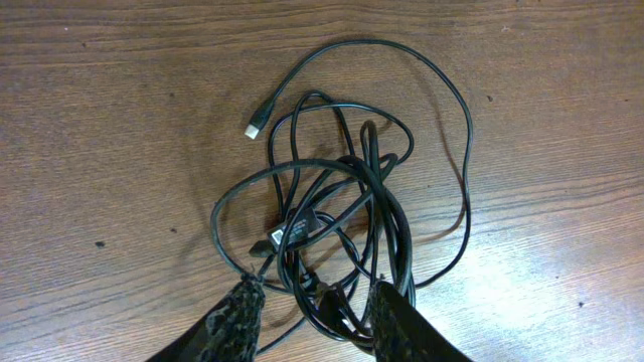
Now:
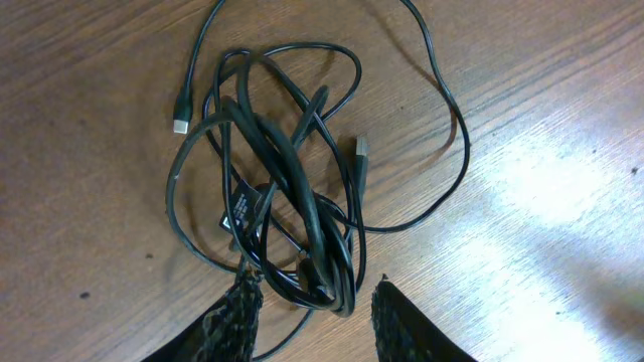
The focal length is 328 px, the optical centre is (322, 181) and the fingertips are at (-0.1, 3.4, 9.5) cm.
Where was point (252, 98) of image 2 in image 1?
[316, 132]
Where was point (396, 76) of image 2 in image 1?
[433, 160]
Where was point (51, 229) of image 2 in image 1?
[100, 174]
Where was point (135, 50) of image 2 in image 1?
[242, 56]
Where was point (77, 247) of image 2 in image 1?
[115, 199]
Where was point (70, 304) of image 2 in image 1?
[84, 247]
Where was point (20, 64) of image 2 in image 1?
[144, 29]
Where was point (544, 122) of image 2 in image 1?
[529, 239]
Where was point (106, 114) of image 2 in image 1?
[194, 96]
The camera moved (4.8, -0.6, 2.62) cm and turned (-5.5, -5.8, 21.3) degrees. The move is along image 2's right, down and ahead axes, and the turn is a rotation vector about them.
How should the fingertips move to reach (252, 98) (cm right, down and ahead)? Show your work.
Same point in image 1: (316, 132)
Lens distortion: small
With the camera's turn undone = (316, 132) rotated by (5.5, 5.8, -21.3) degrees = (325, 99)
Parallax in x = 325 - 252 = 73 px
Pixels from centre = 325 - 322 = 3 px
Depth = (focal length * move right - pixels from centre * move ahead) / parallax = (328 * 4.8 - 3 * 2.62) / 73 = (1574.4 - 7.86) / 73 = 1566.54 / 73 = 21.5 cm
Right of the camera = (x - centre x) * depth / focal length = (252 - 322) * 21.5 / 328 = -4.6 cm
Down from the camera = (y - centre y) * depth / focal length = (98 - 181) * 21.5 / 328 = -5.4 cm
From the fingertips = (right, down, depth) - fingertips = (-4.6, -5.4, 21.5) - (-0.1, 3.4, 9.5) = (-4.5, -8.8, 12.0) cm
If I closed now, would that point be between the fingertips? no
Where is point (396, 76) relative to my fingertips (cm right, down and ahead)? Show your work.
Same point in image 1: (433, 160)
Lens distortion: small
With the camera's turn undone = (433, 160) rotated by (5.5, 5.8, -21.3) degrees = (451, 80)
Parallax in x = 451 - 396 = 55 px
Pixels from centre = 451 - 322 = 129 px
Depth = (focal length * move right - pixels from centre * move ahead) / parallax = (328 * 4.8 - 129 * 2.62) / 55 = (1574.4 - 337.98) / 55 = 1236.42 / 55 = 22.5 cm
Right of the camera = (x - centre x) * depth / focal length = (396 - 322) * 22.5 / 328 = 5.1 cm
Down from the camera = (y - centre y) * depth / focal length = (76 - 181) * 22.5 / 328 = -7.2 cm
From the fingertips = (right, down, depth) - fingertips = (5.1, -7.2, 22.5) - (-0.1, 3.4, 9.5) = (5.2, -10.6, 13.0) cm
If I closed now, would that point be between the fingertips? no
